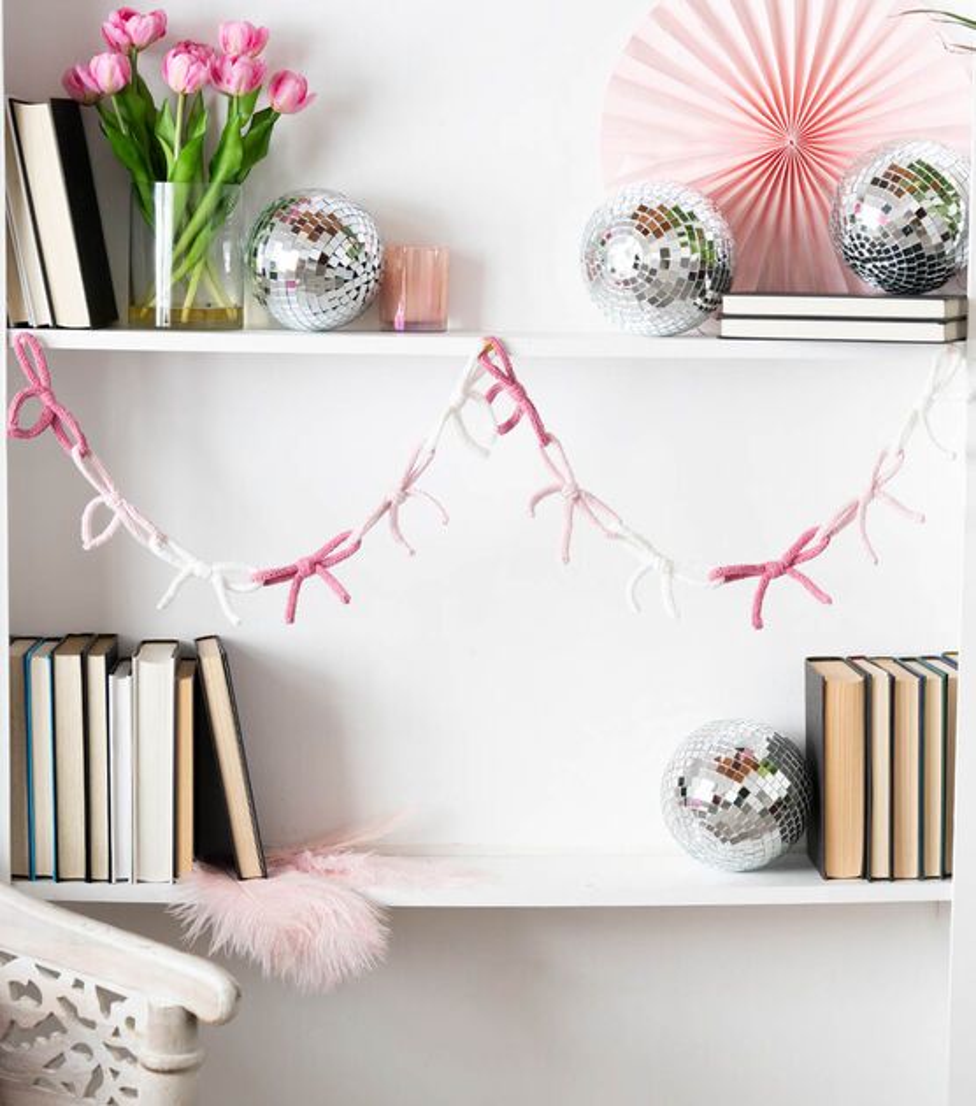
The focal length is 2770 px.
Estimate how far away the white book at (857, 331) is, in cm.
255.5
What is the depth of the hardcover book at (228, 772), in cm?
267.3
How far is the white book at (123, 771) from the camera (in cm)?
266.9
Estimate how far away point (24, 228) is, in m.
2.580
